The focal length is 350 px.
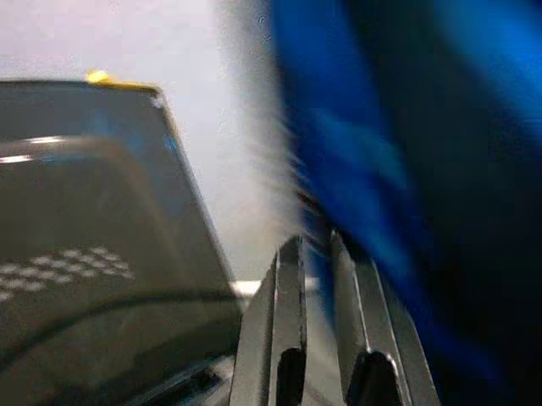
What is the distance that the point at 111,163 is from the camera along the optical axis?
314 mm

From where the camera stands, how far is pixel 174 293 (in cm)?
33.6

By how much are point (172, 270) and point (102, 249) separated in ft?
0.217

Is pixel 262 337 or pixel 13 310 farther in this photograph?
pixel 13 310

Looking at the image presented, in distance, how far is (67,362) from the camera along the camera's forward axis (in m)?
0.296

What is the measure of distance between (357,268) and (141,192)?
0.924ft

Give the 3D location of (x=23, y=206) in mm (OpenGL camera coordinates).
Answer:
(-205, -4, -280)

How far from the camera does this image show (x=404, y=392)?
0.216 ft

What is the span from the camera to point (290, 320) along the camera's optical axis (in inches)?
3.03

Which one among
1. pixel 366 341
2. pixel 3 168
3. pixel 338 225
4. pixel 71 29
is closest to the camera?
pixel 366 341

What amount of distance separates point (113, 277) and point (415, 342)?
300mm

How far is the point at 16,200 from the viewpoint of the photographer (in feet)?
0.913

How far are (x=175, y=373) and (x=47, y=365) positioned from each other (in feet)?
0.362

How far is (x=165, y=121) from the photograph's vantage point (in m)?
0.342

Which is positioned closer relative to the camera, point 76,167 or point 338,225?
point 338,225

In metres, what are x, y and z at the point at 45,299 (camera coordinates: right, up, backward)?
(-0.192, -0.082, -0.289)

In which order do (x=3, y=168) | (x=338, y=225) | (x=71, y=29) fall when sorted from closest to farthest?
(x=338, y=225) → (x=3, y=168) → (x=71, y=29)

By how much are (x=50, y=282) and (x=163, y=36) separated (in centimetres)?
36.9

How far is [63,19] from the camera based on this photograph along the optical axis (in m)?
0.439

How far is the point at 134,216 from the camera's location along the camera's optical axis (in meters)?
0.321

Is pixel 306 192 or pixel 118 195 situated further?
pixel 118 195

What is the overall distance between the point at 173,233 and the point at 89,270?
79 mm

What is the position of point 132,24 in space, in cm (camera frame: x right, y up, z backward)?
(-19.7, 24.7, -47.7)
